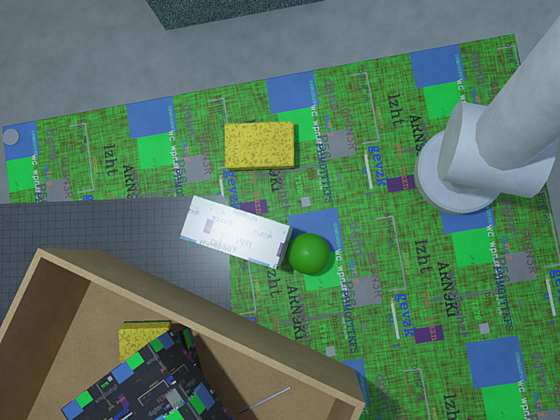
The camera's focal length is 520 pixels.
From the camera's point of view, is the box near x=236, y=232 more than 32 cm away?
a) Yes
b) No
a)
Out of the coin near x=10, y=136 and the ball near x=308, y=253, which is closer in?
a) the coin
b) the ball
b)
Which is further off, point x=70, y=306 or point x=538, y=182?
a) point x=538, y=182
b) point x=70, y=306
b)
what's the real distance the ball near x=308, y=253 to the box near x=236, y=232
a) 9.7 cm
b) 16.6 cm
a)
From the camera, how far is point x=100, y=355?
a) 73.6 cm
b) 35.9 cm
a)
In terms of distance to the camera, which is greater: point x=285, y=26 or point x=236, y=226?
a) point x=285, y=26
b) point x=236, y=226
a)
